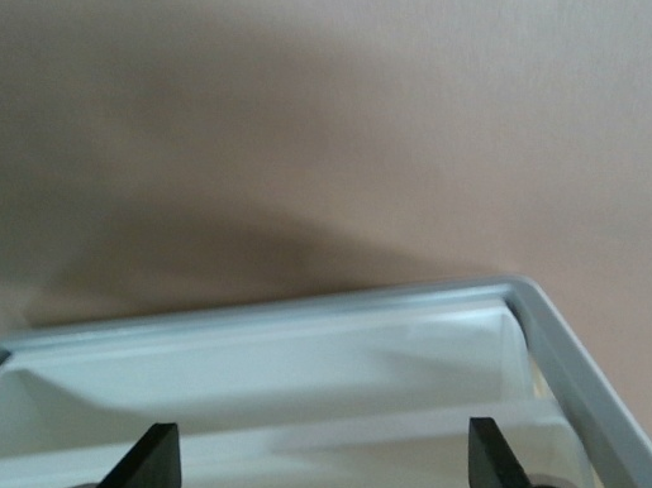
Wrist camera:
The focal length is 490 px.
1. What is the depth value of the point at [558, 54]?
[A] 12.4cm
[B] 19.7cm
[B]
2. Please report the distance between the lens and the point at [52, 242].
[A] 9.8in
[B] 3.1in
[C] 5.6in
[A]
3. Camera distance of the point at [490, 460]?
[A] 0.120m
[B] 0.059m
[A]
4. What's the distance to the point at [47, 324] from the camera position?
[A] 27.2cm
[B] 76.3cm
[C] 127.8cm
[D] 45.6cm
[A]
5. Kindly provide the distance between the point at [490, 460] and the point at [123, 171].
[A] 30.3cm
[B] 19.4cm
[B]
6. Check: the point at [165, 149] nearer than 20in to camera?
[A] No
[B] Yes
[B]
